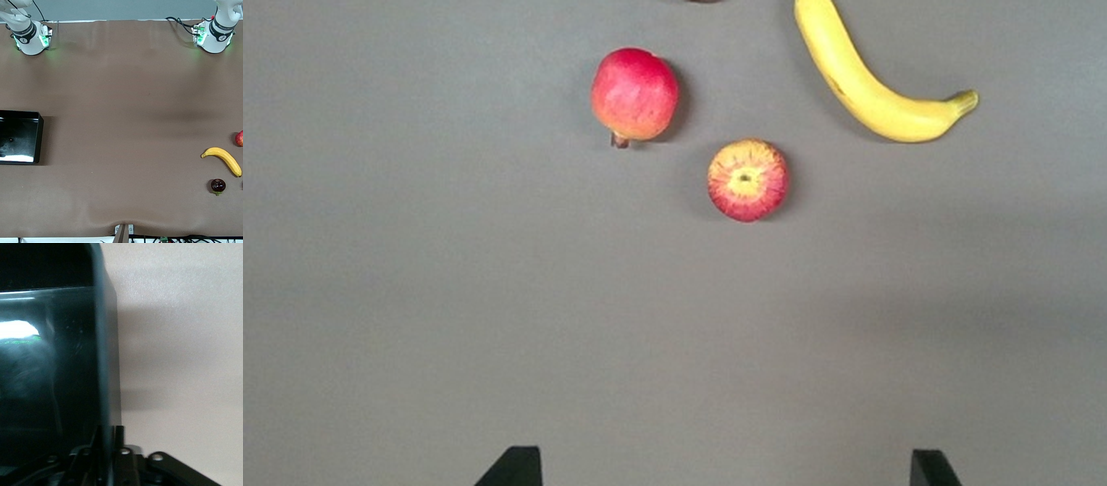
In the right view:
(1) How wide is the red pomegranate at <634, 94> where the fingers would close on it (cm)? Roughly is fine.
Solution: approx. 8 centimetres
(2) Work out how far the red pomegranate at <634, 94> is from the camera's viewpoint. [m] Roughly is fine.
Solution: approx. 0.53 metres
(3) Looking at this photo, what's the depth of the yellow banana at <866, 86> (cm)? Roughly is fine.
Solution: approx. 55 centimetres
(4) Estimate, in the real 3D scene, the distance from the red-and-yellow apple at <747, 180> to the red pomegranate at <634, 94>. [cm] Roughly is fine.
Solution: approx. 12 centimetres
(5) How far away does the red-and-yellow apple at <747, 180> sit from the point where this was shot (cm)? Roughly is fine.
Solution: approx. 54 centimetres
